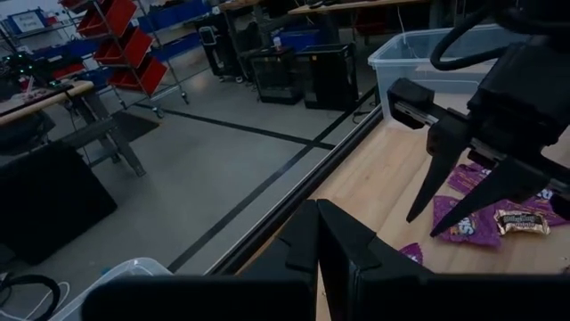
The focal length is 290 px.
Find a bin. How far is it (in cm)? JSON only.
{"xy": [135, 41], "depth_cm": 320.2}
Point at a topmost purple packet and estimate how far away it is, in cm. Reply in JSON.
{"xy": [468, 175], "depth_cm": 42.2}
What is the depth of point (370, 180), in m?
0.48
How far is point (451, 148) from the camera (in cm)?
22.1
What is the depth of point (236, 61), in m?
3.88
